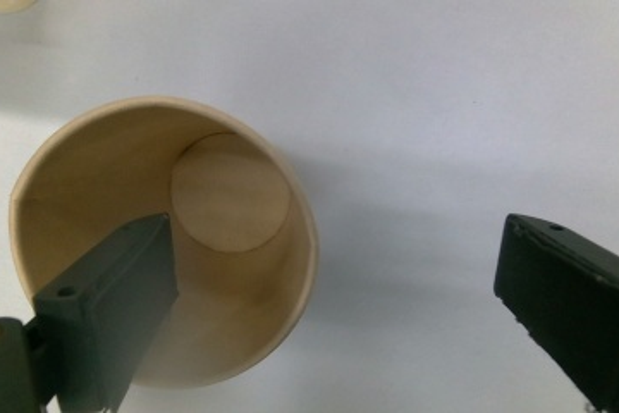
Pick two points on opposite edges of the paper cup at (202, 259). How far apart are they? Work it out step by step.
Real size ≈ 7.1 cm
Edges: (44, 143), (292, 325)
Size in pixels = √((292 − 44)² + (325 − 143)²) = 308 px
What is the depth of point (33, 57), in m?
0.157
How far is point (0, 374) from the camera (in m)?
0.052
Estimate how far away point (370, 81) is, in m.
0.154
